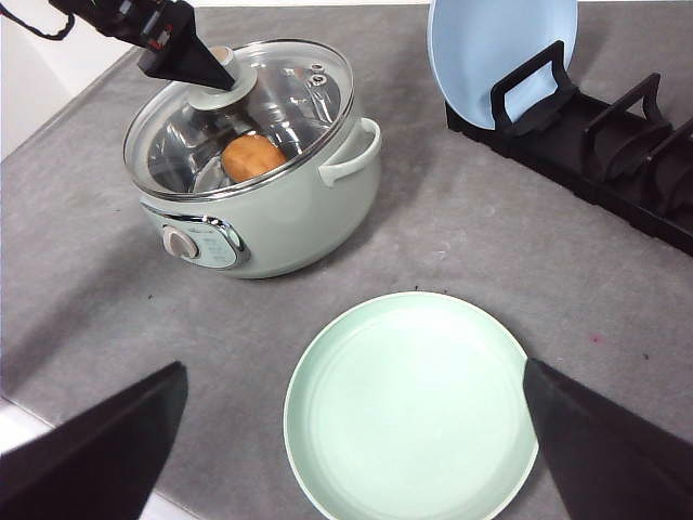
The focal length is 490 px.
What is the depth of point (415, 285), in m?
0.48
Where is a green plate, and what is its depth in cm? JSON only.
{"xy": [412, 406], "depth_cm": 39.8}
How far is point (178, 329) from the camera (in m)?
0.51
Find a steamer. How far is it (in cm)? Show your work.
Location: (272, 207)
Edges: (205, 51), (307, 265)
Span in the image = sqrt((307 - 205)^2 + (265 - 51)^2) = 237 px
Real span: about 21.6 cm
Depth = focal length * real span / span in the image = 490 * 21.6 / 237 = 44.7 cm
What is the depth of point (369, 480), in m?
0.37
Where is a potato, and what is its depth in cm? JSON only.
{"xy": [255, 157], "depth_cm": 49.9}
